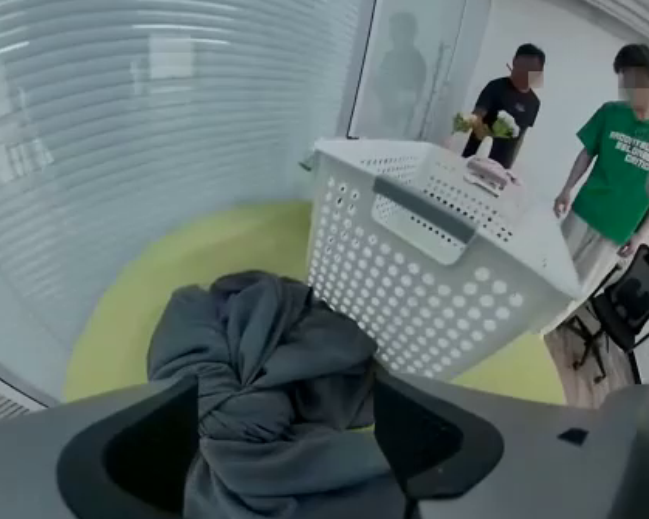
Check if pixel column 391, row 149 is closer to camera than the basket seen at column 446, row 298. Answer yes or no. No
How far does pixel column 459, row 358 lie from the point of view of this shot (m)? 0.218 meters
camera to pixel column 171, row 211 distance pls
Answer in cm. 42.0 centimeters
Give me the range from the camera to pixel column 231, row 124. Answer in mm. 429 millimeters
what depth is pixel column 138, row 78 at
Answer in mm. 237 millimeters
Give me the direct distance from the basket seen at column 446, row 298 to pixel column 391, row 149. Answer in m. 0.252 meters
